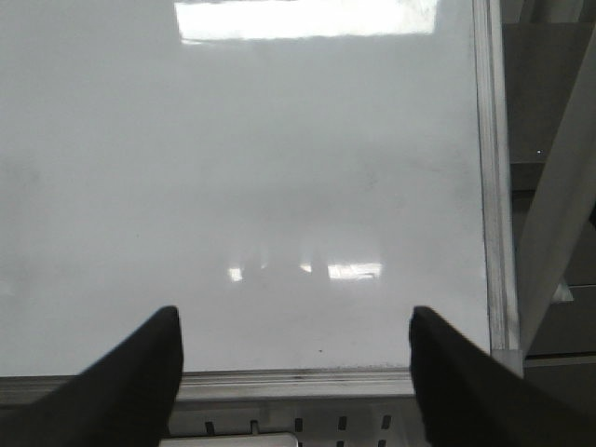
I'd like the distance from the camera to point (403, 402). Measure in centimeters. 31.5 centimetres.
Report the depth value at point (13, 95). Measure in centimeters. 31.3 centimetres.
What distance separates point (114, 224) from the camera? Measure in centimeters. 31.2 centimetres.
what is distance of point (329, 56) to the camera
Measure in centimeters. 32.4 centimetres.
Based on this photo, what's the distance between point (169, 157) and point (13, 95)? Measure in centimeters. 11.3 centimetres.
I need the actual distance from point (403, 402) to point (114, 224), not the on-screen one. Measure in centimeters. 23.2 centimetres.
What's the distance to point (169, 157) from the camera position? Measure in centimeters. 31.6 centimetres.
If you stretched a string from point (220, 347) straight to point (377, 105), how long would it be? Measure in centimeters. 20.0 centimetres.
